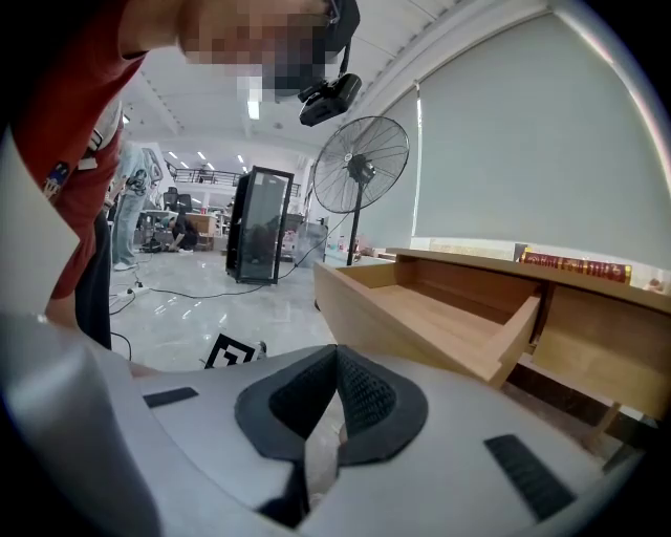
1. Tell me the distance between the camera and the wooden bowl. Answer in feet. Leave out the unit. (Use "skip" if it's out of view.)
skip
